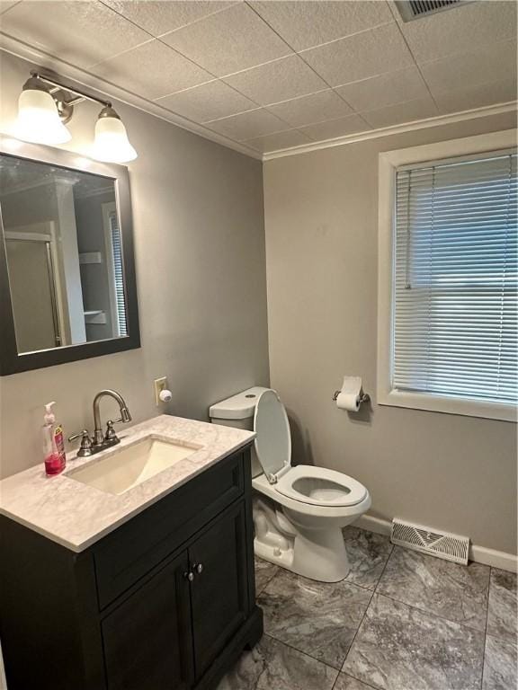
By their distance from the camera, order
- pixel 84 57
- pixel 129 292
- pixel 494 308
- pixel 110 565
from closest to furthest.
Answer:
pixel 110 565 < pixel 84 57 < pixel 129 292 < pixel 494 308

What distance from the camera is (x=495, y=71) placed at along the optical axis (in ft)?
5.16

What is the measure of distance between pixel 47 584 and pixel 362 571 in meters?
1.65

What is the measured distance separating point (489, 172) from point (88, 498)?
221 cm

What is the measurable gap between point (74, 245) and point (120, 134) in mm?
430

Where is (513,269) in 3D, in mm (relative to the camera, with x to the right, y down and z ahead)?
(1231, -367, 1995)

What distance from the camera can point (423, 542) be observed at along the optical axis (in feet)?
7.66

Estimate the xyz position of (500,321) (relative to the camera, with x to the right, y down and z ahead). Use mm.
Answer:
(1204, -119, 2061)

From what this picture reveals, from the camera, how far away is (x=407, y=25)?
4.11 ft

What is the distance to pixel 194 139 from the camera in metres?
2.05

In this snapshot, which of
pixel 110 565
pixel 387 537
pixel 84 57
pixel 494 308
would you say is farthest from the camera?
pixel 387 537

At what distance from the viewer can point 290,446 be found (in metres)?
2.54

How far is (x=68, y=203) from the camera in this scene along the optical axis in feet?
4.92

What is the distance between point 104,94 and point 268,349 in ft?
5.44

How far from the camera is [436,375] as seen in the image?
7.44 ft

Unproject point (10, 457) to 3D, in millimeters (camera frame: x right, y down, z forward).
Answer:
(-817, 371, 1357)

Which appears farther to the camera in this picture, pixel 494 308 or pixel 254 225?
pixel 254 225

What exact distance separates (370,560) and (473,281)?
1.59 metres

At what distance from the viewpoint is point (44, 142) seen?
1.33 metres

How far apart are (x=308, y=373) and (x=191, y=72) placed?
5.65 ft

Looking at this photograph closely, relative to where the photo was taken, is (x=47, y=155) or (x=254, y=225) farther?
(x=254, y=225)

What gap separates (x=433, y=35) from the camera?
1314 millimetres

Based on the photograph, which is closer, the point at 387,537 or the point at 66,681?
the point at 66,681
